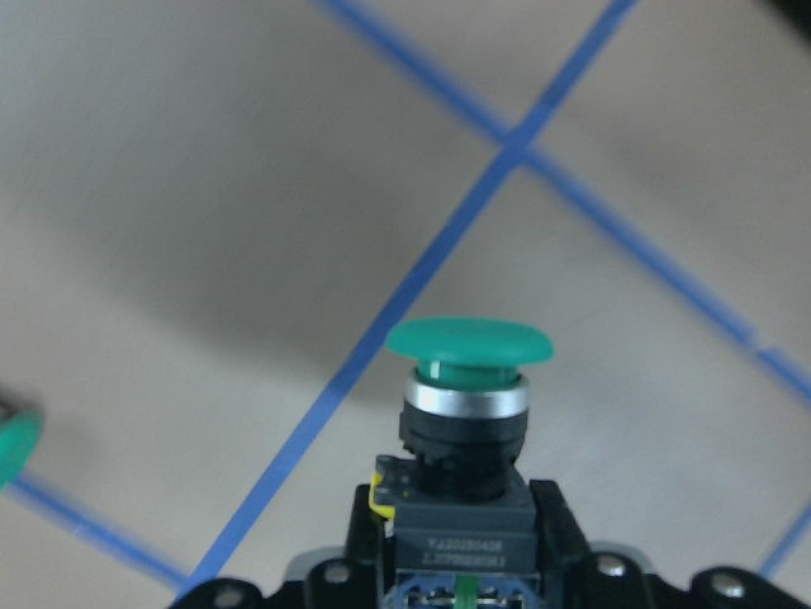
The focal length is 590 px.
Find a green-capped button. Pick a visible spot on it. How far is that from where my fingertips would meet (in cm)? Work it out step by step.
Where the fingertips would meet: at (454, 517), depth: about 16.0 cm
Green-capped button: at (465, 354), depth: about 13.9 cm
Forward = object depth - fingertip depth = 13.9 - 16.0 = -2.1 cm
Right of the fingertips: about 0.1 cm
Down from the fingertips: about -4.6 cm
Straight-line distance = sqrt(forward^2 + right^2 + down^2) = sqrt((-2.1)^2 + 0.1^2 + (-4.6)^2) = 5.1 cm
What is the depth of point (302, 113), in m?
0.249
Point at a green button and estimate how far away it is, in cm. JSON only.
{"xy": [20, 432], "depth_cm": 23.2}
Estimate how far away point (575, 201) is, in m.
0.266
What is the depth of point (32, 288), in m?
0.245
